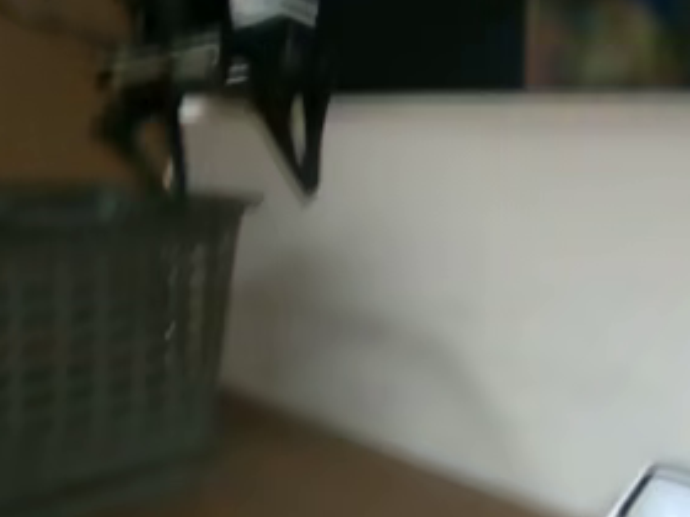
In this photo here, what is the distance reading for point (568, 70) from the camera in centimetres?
77.9

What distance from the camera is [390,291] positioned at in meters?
0.896

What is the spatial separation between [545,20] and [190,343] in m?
0.473

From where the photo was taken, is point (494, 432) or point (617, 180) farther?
point (494, 432)

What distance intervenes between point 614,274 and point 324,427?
392 mm

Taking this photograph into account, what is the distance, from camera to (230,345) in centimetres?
112.0

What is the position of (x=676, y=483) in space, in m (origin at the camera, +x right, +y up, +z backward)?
(0.253, -0.172, -0.600)

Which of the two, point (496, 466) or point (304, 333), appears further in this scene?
point (304, 333)

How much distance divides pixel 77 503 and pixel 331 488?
0.229 metres

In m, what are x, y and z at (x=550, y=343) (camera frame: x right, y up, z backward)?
(0.195, -0.080, -0.749)

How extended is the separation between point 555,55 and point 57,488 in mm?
614

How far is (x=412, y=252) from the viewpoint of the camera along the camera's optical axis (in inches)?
34.16

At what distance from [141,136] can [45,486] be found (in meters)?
0.360

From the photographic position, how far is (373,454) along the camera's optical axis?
85.6cm

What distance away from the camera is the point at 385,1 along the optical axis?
927mm

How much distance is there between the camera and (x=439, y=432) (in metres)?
0.858

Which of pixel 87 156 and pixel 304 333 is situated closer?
pixel 304 333

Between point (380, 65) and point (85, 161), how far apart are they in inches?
16.83

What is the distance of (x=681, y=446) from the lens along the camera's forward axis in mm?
664

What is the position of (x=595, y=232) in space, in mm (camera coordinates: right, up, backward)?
(225, 23, -709)

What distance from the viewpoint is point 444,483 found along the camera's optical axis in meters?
0.783

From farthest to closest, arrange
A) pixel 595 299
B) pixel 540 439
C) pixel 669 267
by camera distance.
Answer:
pixel 540 439
pixel 595 299
pixel 669 267

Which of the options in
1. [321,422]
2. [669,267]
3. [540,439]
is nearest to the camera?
[669,267]
